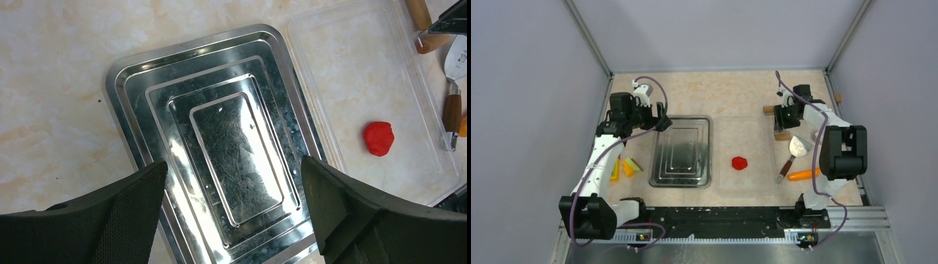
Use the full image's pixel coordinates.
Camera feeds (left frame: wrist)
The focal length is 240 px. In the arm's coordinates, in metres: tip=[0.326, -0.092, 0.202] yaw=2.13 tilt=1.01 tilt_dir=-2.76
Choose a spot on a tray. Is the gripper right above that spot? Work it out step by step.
Tray: at (126, 83)
Where the gripper would land: (201, 160)
Offset right in the picture ≈ -0.098 m
Offset up in the picture ≈ 0.097 m
Picture right, in the arm's axes = (cos(yaw), sin(yaw)) = (cos(2.13), sin(2.13)) = (-0.531, 0.848)
Picture up, in the arm's axes = (-sin(yaw), cos(yaw)) = (-0.848, -0.531)
Move = offset right × picture right + offset up × picture up = -0.098 × (-0.531, 0.848) + 0.097 × (-0.848, -0.531) = (-0.030, -0.135) m
Goal = tip + move = (0.326, -0.092) + (-0.030, -0.135) = (0.296, -0.227) m
Distance to move = √((-0.030)² + (-0.135)²) = 0.138 m
Lined up (within 0.02 m)? 0.138 ≥ 0.02, so no
